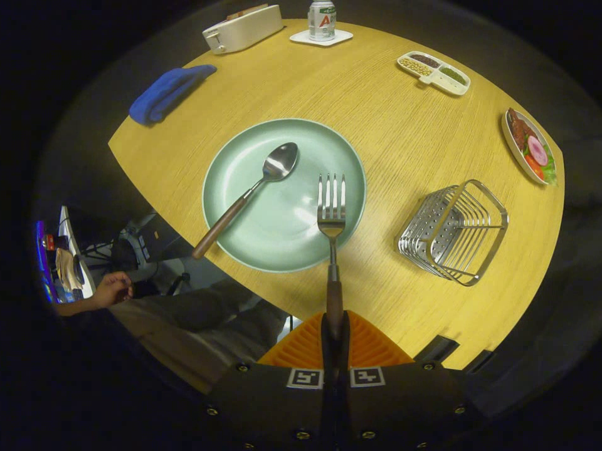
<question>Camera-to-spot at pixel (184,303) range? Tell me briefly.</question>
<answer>380mm.</answer>
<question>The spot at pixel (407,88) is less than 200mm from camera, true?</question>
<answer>no</answer>
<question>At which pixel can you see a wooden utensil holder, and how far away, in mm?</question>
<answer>I can't answer that: there isn't a wooden utensil holder in the photo.</answer>
